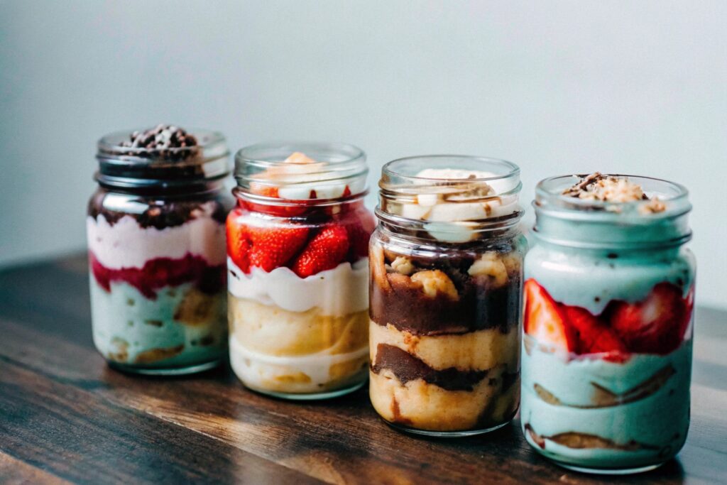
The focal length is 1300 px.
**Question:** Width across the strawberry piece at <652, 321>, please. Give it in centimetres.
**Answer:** About 2.6cm.

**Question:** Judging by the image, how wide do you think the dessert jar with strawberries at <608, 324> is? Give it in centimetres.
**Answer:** About 7.3cm.

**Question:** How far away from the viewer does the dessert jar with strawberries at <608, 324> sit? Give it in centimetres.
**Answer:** About 56.7cm.

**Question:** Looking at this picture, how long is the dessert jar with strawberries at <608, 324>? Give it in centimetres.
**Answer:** About 13.1cm.

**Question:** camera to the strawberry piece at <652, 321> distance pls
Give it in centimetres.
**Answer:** About 56.7cm.

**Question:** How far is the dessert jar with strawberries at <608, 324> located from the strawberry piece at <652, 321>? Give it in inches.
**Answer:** About 0.7in.

